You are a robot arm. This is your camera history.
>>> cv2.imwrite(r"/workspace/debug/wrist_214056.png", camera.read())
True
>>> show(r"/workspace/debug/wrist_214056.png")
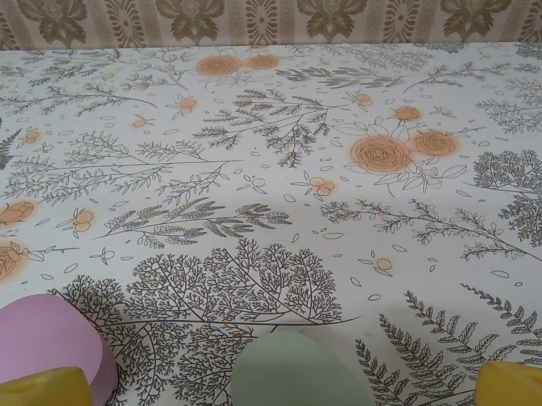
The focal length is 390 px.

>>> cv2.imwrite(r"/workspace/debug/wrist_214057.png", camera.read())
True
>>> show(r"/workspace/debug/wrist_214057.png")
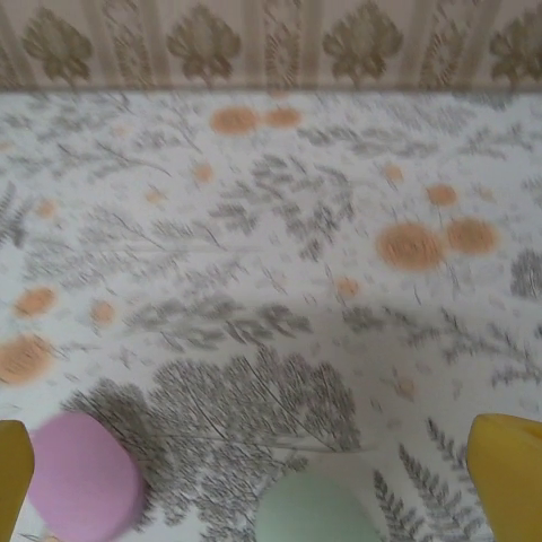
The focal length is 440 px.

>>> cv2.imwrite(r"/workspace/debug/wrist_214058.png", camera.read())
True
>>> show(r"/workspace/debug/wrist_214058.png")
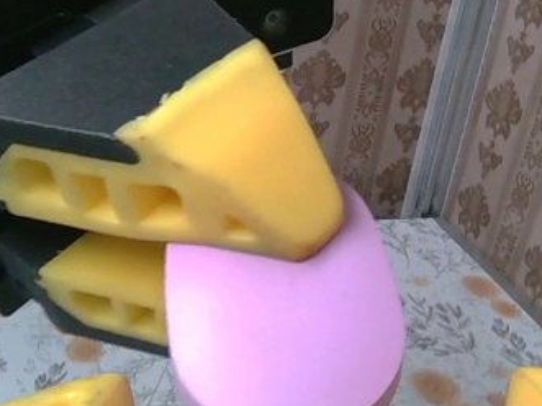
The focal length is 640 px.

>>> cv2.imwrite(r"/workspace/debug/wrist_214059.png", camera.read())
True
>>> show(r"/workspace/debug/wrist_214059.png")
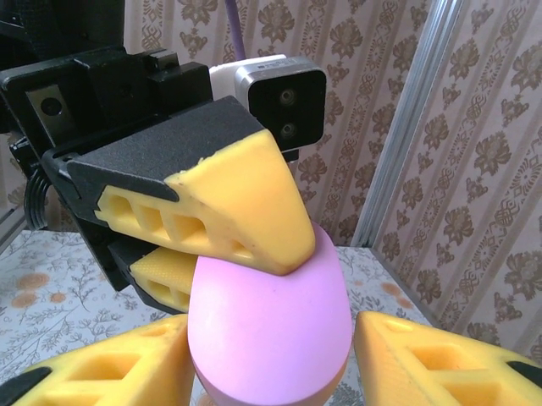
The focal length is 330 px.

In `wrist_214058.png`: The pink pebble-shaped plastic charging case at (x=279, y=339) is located 1.3 centimeters from the end effector's fingertips.
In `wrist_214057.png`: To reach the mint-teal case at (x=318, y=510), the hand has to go right.
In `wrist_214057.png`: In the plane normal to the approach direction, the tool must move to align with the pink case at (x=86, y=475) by 6.8 centimeters left and 8.7 centimeters down.
